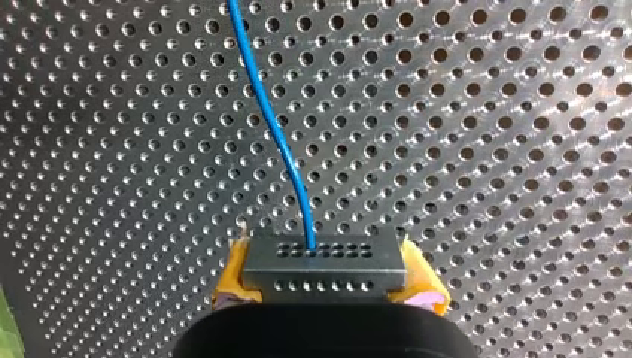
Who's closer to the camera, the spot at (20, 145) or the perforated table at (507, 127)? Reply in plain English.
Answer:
The perforated table at (507, 127).
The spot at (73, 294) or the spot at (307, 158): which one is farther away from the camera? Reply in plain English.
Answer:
My answer is the spot at (73, 294).
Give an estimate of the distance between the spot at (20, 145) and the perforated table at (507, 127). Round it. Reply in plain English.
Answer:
My estimate is 36 centimetres.
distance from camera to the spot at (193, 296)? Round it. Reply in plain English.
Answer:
The depth is 39 centimetres.
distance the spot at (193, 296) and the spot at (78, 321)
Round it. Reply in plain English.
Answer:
Best guess: 14 centimetres.
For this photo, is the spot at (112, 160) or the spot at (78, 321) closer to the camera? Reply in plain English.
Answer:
The spot at (112, 160) is in front.
